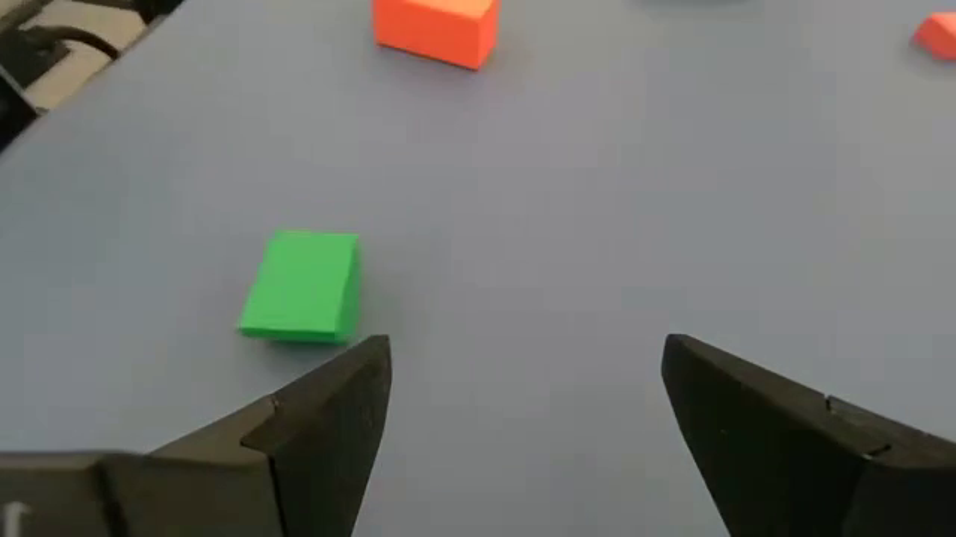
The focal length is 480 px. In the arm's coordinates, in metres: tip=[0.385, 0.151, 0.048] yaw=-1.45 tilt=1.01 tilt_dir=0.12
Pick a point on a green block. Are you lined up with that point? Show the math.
Green block: at (303, 293)
Going straight down, the gripper lands at: (510, 439)
Offset right in the image ≈ -0.065 m
Offset up in the image ≈ 0.034 m
Image right, in the arm's axes = (cos(yaw), sin(yaw)) = (cos(-1.45), sin(-1.45)) = (0.121, -0.993)
Image up, in the arm's axes = (-sin(yaw), cos(yaw)) = (0.993, 0.121)
Move = offset right × image right + offset up × image up = -0.065 × (0.121, -0.993) + 0.034 × (0.993, 0.121) = (0.026, 0.069) m
Target = tip + move = (0.385, 0.151) + (0.026, 0.069) = (0.411, 0.220) m
Length of the move = √(0.026² + 0.069²) = 0.074 m
Lined up (within 0.02 m)? 0.074 ≥ 0.02, so no
